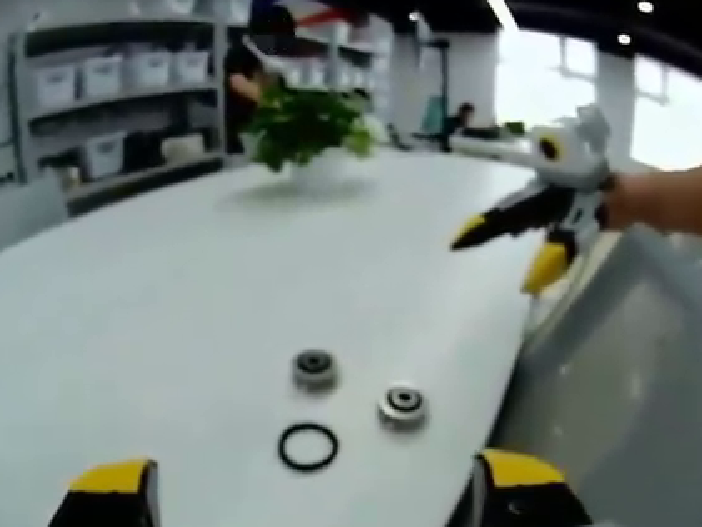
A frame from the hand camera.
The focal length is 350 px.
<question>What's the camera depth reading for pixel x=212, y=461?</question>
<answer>Looks like 224mm.</answer>
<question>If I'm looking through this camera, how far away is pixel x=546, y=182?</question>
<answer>I'd say 323mm.</answer>
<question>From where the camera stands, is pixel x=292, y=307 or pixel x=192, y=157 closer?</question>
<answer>That's pixel x=292, y=307.</answer>
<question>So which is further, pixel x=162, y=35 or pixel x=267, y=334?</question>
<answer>That would be pixel x=162, y=35.</answer>
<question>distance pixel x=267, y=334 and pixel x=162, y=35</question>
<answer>Looks like 2722mm.</answer>
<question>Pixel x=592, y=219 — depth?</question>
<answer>It's roughly 273mm from the lens.</answer>
